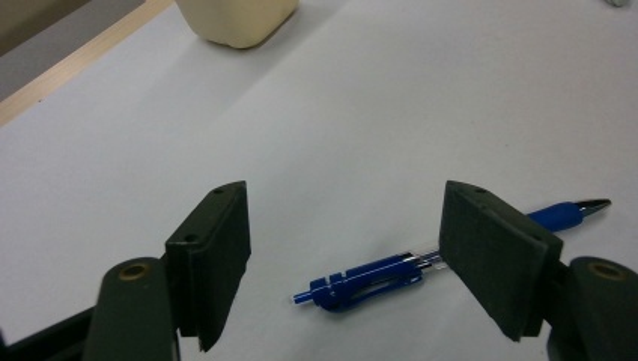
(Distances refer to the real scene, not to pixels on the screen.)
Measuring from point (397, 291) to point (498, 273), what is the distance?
0.262ft

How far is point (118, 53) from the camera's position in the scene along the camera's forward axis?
319 mm

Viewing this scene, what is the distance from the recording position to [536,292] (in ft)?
0.22

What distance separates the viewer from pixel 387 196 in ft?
0.58

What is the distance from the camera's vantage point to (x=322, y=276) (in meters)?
0.16

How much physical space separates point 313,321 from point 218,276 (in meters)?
0.09

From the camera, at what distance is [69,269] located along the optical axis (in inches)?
7.65

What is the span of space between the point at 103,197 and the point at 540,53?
30.6 cm

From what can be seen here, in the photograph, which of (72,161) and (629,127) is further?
(72,161)

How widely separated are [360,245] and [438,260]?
0.04 m

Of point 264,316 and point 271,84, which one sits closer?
point 264,316

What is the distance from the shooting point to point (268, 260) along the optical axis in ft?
0.56

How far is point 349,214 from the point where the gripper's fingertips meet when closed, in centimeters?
6.4

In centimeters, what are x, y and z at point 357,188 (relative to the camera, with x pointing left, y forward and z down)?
(-2.2, 18.4, 0.4)

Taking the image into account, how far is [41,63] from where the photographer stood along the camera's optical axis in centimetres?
174.4

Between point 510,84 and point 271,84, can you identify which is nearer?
point 510,84

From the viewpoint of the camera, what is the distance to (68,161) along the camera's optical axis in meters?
0.25

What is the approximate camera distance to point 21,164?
0.26 metres

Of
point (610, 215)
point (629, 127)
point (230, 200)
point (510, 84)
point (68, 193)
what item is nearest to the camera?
point (230, 200)

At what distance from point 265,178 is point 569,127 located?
17.4 centimetres

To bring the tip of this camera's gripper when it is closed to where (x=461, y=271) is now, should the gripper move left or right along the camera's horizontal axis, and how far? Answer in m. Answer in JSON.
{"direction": "right", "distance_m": 0.031}

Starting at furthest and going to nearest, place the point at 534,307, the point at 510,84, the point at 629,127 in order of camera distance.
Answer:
the point at 510,84
the point at 629,127
the point at 534,307

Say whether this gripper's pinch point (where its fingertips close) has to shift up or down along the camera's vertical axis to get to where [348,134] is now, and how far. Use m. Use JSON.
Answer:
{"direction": "up", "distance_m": 0.037}

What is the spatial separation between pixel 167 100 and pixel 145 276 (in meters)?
0.23

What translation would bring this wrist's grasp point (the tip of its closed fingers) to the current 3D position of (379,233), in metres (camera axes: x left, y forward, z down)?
(-0.022, 0.053, 0.020)

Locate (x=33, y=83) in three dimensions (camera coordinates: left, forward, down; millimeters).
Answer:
(322, 366, -110)

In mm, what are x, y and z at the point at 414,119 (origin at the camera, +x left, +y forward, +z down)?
(-59, 202, -38)
